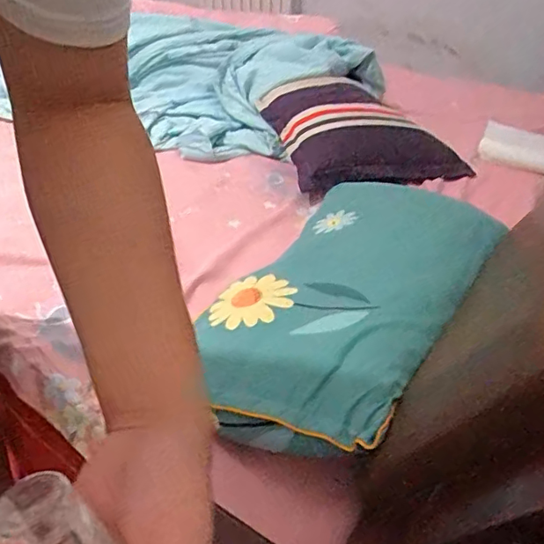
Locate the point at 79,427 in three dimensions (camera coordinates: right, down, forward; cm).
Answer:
(-24.3, 19.6, 67.7)

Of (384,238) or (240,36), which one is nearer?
(384,238)

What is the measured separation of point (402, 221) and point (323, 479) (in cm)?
54.8

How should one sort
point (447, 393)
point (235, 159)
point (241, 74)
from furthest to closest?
1. point (241, 74)
2. point (235, 159)
3. point (447, 393)

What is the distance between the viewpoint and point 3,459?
88.7cm

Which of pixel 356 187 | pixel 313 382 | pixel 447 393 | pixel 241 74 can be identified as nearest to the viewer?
pixel 313 382

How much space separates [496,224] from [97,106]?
2.435ft

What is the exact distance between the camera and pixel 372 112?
1.229 meters

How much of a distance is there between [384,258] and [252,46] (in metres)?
0.829

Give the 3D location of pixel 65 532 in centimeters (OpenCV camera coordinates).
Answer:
(-9.7, 12.2, 25.2)

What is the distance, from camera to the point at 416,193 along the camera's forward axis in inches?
41.81

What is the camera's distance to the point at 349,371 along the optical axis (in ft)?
2.048

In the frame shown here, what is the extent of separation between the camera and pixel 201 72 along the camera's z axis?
4.808ft

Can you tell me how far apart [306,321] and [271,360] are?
0.073 m

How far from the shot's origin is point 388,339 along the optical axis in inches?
26.52

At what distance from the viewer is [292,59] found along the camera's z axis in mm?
1355

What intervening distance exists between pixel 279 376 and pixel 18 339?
15.71 inches

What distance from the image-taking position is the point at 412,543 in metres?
0.521

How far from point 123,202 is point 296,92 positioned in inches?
39.52

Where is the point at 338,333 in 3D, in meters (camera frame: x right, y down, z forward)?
(0.084, 0.077, 0.676)

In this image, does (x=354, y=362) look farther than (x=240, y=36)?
No

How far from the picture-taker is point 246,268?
3.395ft

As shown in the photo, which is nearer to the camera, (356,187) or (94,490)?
(94,490)
